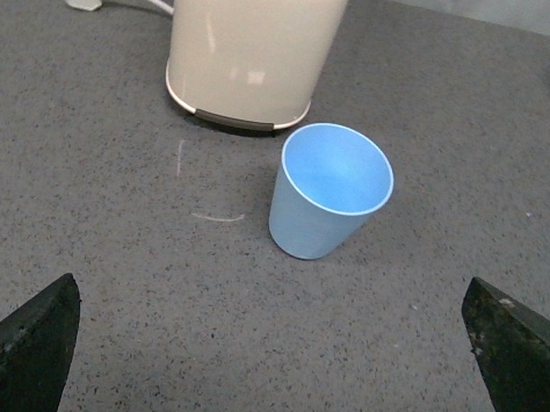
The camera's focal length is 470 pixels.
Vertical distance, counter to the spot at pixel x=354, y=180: 50 mm
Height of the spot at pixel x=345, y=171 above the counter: 50 mm
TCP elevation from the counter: 211 mm
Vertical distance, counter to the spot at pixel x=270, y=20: 120 mm
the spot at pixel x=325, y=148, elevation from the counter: 61 mm
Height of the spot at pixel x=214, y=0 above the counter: 126 mm
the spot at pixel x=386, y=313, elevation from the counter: 0 mm
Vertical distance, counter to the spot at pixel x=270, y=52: 95 mm
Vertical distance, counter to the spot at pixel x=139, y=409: 0 mm
